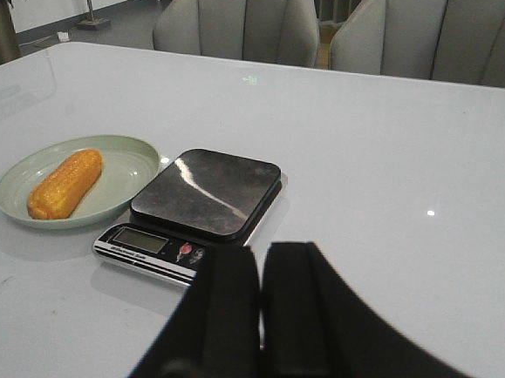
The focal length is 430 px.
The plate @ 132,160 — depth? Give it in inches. 23.6 in
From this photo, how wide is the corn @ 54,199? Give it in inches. 1.8 in
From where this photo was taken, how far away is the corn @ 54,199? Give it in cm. 47.7 cm
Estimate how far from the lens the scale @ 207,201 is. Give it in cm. 46.3 cm
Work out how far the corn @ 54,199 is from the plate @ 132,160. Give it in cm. 13.8 cm
